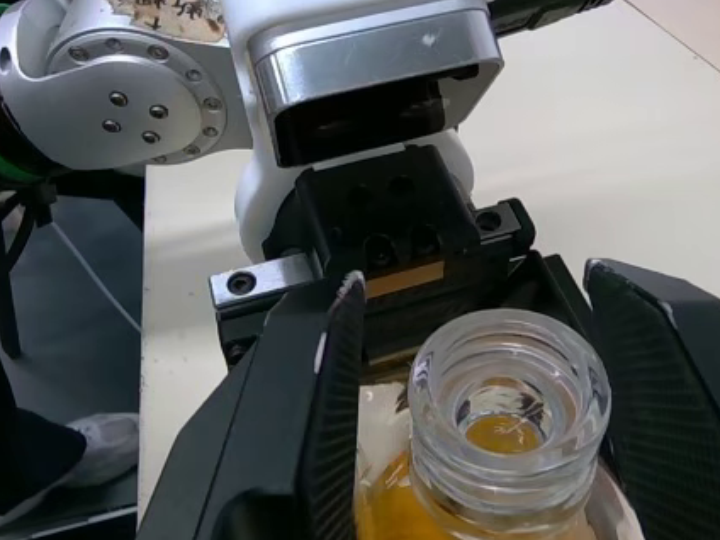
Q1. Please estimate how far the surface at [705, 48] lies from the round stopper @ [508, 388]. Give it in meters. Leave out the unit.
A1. 0.479

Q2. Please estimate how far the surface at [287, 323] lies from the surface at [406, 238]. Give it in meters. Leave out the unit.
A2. 0.062

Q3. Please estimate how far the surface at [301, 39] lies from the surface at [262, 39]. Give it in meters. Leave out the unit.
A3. 0.006

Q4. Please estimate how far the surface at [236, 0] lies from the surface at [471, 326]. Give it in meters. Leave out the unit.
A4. 0.061

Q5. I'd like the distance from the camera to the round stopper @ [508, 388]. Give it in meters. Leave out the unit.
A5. 0.096

